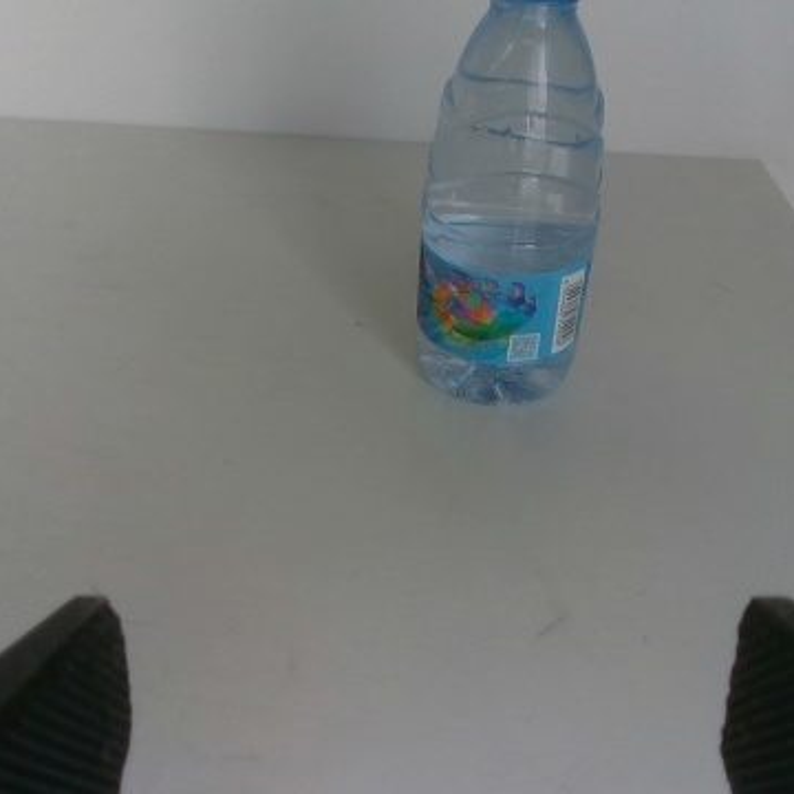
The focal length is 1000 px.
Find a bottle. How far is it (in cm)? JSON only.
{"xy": [510, 197], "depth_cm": 34.3}
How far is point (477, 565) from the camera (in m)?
0.322
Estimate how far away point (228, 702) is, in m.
0.276
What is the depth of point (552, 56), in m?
0.322
